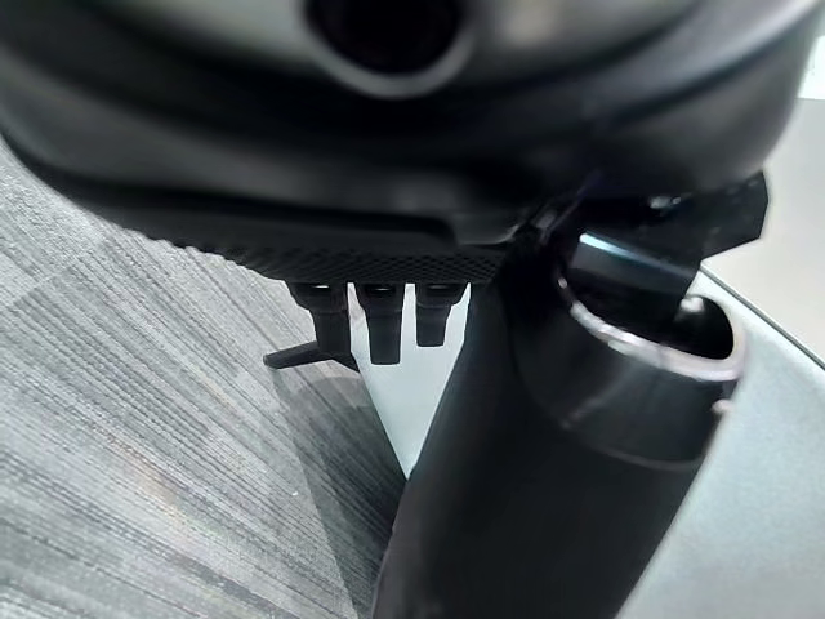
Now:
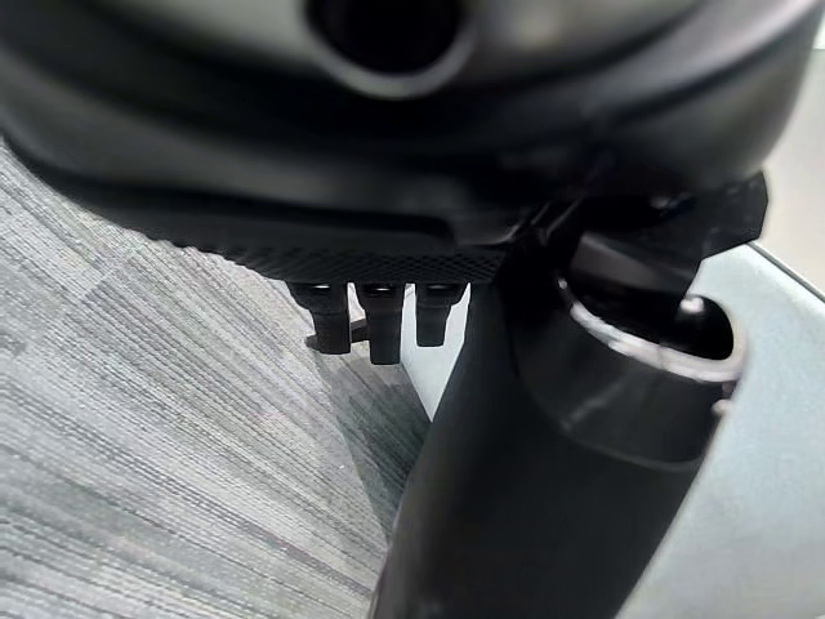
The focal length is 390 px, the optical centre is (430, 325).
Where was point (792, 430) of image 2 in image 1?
[754, 457]
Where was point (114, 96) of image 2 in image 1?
on the gripper
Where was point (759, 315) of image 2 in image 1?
hidden
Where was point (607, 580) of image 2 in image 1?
on the gripper
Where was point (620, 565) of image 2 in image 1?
on the gripper
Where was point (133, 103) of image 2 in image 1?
on the gripper
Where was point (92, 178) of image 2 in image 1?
on the gripper
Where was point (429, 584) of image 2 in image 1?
on the gripper
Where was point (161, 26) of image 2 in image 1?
on the gripper
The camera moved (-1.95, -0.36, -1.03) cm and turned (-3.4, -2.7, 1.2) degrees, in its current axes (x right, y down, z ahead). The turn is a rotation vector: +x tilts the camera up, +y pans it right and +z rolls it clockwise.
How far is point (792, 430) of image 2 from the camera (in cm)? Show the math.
Match in image 1: (754, 457)
Lens distortion: small
Without the rotation = (754, 457) rotated by (3.4, 2.7, -1.2) degrees = (783, 429)
Shift in x = 783 - 792 = -9 px, too small to triangulate
Estimated depth ≈ 38.2 cm
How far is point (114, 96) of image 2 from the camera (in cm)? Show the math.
Match in image 1: it moves with the camera, so can't triangulate
Estimated depth ≈ 4.5 cm
